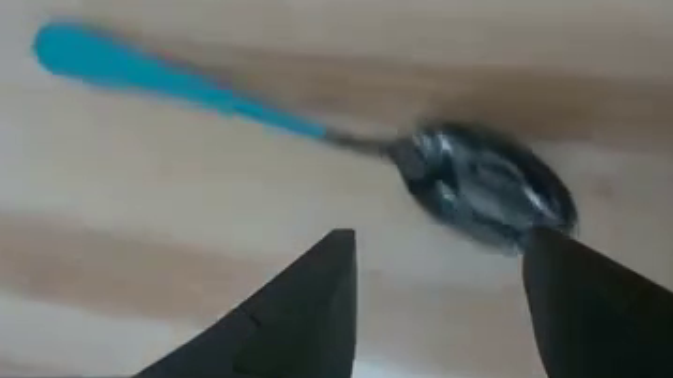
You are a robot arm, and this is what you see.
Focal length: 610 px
How far into the scene is pixel (518,135), counting from the camera?

175 millimeters.

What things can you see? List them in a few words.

A spoon, gripper fingers, a wooden-looking surface

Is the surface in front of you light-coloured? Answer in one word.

Yes

Does pixel (94,206) or pixel (473,145) sit farther from the camera?

Pixel (94,206).

What distance is the blue-handled spoon at (210,94) from the camera at?

196 millimeters.

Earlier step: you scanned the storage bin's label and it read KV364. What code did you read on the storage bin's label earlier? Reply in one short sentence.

The storage bin's label read KV364.

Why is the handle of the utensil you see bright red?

The handle isn't red; it's blue.

